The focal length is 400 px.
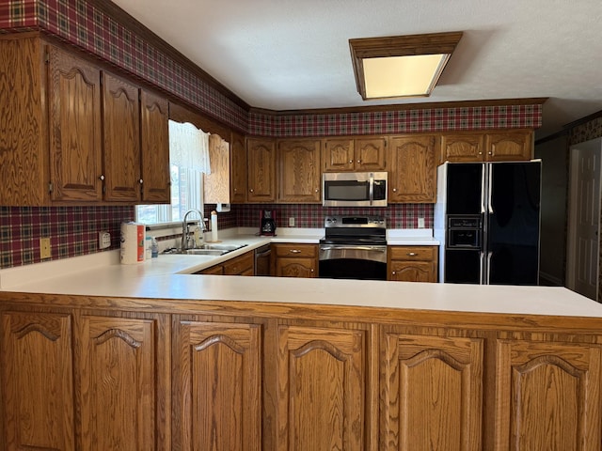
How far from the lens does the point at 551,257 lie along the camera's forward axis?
624cm

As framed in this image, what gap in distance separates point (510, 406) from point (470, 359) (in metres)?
0.21

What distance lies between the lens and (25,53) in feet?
5.65

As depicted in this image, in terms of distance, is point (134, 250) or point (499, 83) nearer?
point (134, 250)

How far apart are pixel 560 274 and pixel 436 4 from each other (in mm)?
5231

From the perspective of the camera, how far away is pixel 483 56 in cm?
283

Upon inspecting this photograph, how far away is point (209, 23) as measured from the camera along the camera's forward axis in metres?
2.33

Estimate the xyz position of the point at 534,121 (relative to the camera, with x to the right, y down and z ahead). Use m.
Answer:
(2.34, -1.04, 4.05)

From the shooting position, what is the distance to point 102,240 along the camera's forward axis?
2480 mm

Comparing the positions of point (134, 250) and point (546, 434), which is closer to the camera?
point (546, 434)

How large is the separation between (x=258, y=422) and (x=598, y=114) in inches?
200

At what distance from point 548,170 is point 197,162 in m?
5.61

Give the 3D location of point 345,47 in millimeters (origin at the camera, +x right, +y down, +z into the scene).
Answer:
(294, -1174, 2660)

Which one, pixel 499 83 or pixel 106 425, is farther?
pixel 499 83

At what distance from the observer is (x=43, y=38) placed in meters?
1.74

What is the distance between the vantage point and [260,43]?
2.63m

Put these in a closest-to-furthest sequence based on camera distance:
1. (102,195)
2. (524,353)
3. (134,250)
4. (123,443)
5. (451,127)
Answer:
(524,353) < (123,443) < (102,195) < (134,250) < (451,127)

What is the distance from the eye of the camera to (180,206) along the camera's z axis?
3.69 metres

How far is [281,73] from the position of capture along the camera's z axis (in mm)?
3232

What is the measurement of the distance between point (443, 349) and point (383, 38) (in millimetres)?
1922

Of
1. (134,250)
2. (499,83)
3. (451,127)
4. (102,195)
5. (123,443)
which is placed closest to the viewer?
(123,443)

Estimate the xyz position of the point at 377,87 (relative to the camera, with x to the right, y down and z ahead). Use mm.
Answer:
(618, -1111, 3258)

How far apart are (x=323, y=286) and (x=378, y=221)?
9.79ft
